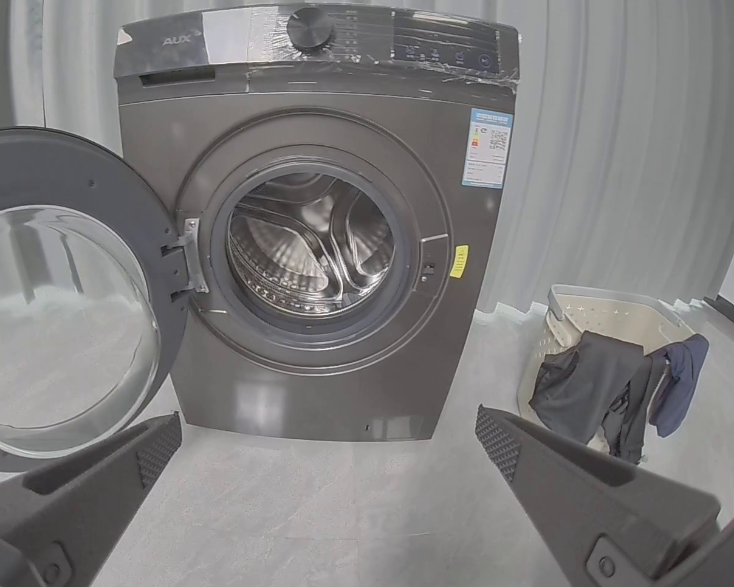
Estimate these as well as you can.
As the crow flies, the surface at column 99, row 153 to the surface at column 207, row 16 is 24 centimeters.
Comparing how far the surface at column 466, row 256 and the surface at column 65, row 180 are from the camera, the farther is the surface at column 466, row 256.
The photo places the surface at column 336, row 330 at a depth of 56 centimeters.
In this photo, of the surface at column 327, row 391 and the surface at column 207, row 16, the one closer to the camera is the surface at column 207, row 16.
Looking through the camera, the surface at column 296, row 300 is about 59 centimeters away.
